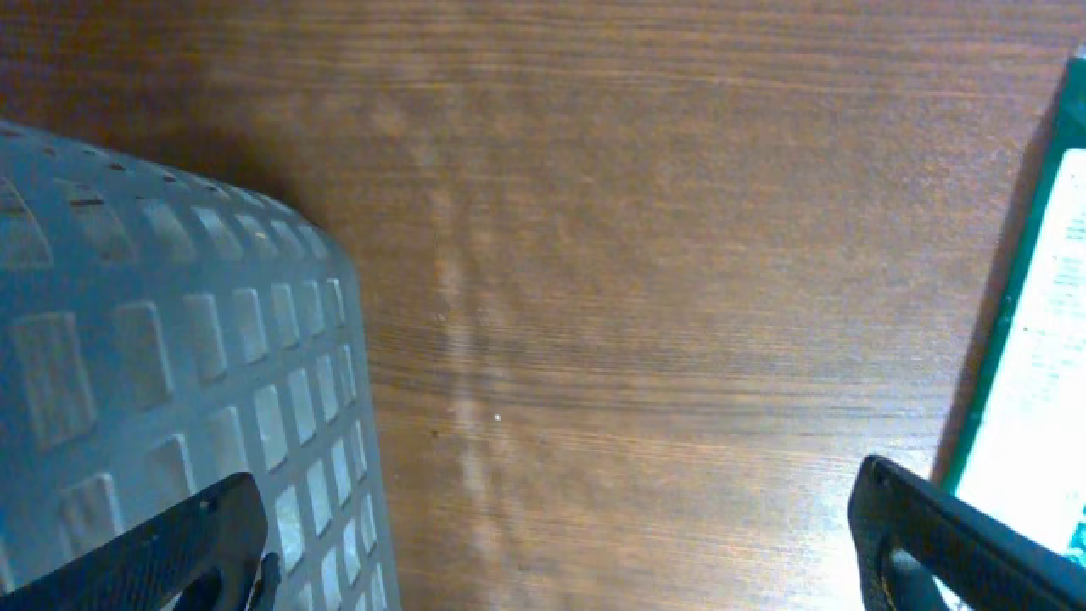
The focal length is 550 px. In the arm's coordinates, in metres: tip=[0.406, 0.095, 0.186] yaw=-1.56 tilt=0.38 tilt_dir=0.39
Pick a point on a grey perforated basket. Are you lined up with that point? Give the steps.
Grey perforated basket: at (182, 341)
Where the gripper would land: (595, 332)
Error right in the image ≈ -0.107 m
Error up in the image ≈ 0.016 m
Image right, in the arm's axes = (cos(yaw), sin(yaw)) = (cos(-1.56), sin(-1.56)) = (0.011, -1.000)
Image up, in the arm's axes = (-sin(yaw), cos(yaw)) = (1.000, 0.011)
Move = error right × image right + error up × image up = -0.107 × (0.011, -1.000) + 0.016 × (1.000, 0.011) = (0.015, 0.107) m
New position = tip + move = (0.406, 0.095) + (0.015, 0.107) = (0.421, 0.202) m
Distance to move = √(0.015² + 0.107²) = 0.108 m
Lined up (within 0.02 m)? 0.108 ≥ 0.02, so no
